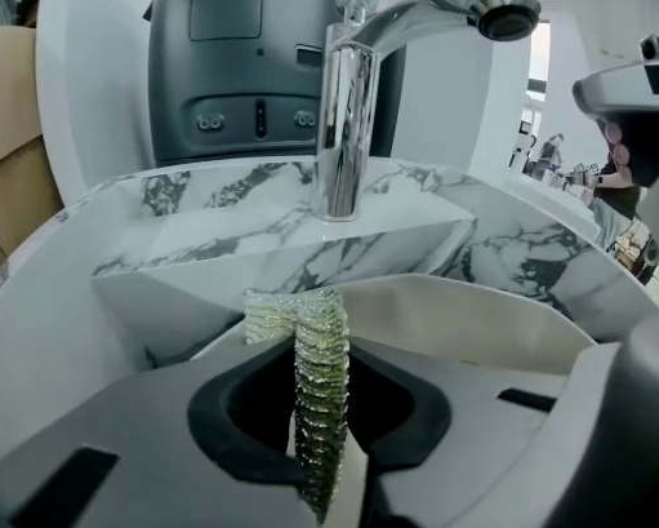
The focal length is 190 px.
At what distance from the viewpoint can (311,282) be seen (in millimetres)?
158

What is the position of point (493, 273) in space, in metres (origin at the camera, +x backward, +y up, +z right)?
(-0.223, -0.017, 0.217)

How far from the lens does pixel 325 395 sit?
91mm

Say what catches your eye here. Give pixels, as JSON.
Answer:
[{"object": "scrubber", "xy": [299, 315]}]

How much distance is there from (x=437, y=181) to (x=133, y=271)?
0.36 meters

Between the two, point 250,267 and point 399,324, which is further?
point 399,324

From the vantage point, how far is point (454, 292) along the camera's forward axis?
15.5cm

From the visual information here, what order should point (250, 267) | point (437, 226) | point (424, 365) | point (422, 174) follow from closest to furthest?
point (424, 365), point (250, 267), point (437, 226), point (422, 174)

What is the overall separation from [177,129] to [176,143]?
0.111 ft

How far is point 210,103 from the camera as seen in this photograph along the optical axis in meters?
0.30

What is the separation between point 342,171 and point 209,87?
42.7 centimetres

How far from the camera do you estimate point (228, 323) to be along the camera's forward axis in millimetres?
150

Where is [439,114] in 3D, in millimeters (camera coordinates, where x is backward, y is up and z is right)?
(-327, 317, 247)

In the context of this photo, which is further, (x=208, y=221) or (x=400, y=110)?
(x=400, y=110)

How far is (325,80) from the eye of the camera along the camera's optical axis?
0.326 ft

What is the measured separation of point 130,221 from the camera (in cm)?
12.5

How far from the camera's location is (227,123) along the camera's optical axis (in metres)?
0.34

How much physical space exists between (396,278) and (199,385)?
0.15 m
